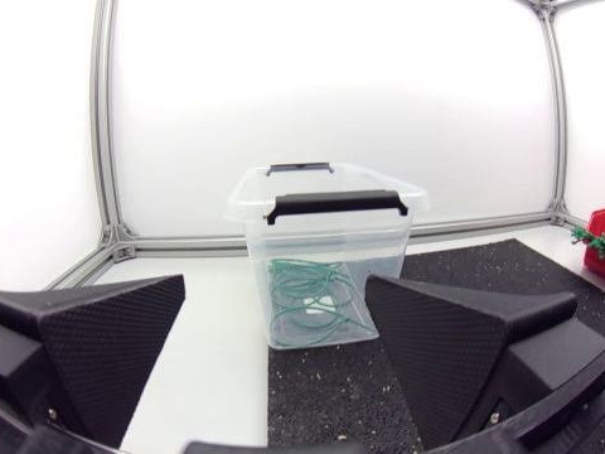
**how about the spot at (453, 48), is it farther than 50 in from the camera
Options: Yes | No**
No

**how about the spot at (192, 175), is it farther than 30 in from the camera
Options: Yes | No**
No

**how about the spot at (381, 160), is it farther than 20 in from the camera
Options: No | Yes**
Yes

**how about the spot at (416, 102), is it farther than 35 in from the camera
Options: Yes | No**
No

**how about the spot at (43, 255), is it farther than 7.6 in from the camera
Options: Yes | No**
Yes

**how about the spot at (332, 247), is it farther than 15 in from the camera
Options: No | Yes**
No

